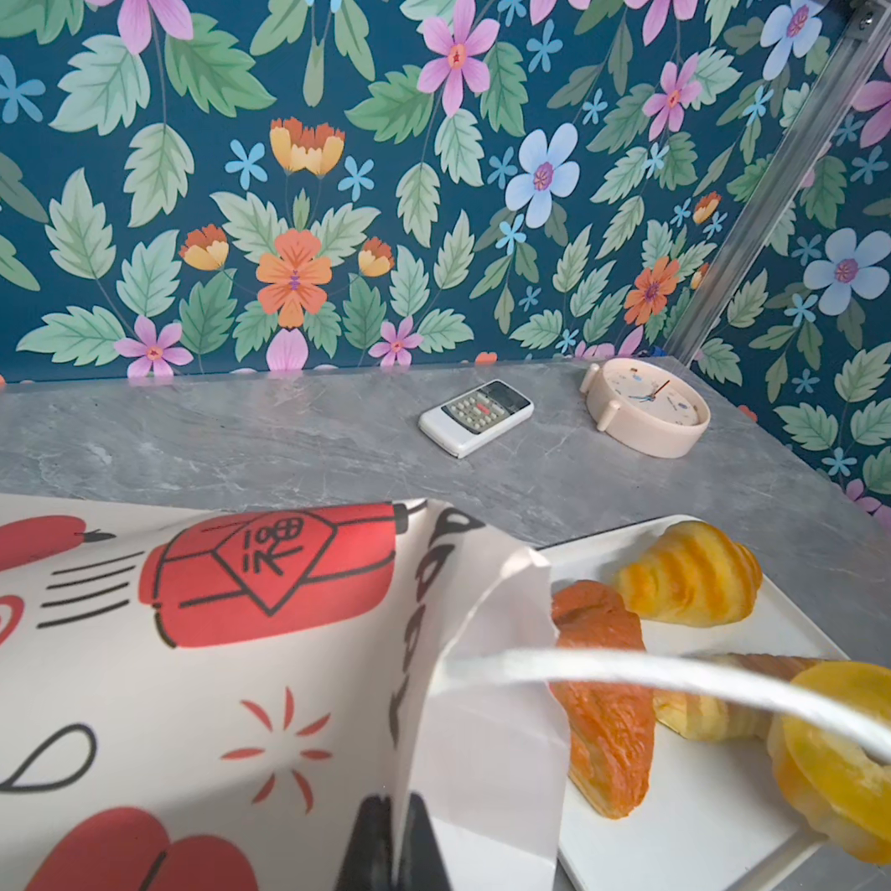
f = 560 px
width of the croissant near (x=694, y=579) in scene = 10 cm.
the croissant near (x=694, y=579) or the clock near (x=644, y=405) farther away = The clock.
